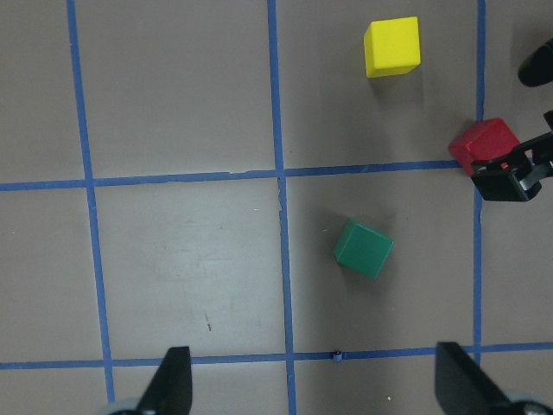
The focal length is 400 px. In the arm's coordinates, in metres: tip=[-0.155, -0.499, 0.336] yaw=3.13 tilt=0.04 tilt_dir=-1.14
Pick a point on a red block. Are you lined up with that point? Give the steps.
Red block: pixel (490, 138)
Going straight down, the gripper lands at: (296, 234)
Error right in the image ≈ 0.212 m
Error up in the image ≈ 0.108 m
Image right, in the arm's axes = (cos(yaw), sin(yaw)) = (cos(3.13), sin(3.13)) = (-1.000, 0.012)
Image up, in the arm's axes = (-sin(yaw), cos(yaw)) = (-0.012, -1.000)
Move = error right * image right + error up * image up = 0.212 * (-1.000, 0.012) + 0.108 * (-0.012, -1.000) = (-0.213, -0.105) m
Target = tip + move = (-0.155, -0.499) + (-0.213, -0.105) = (-0.368, -0.604) m
Length of the move = sqrt((-0.213)^2 + (-0.105)^2) = 0.237 m
Lined up (within 0.02 m)? 0.237 >= 0.02, so no
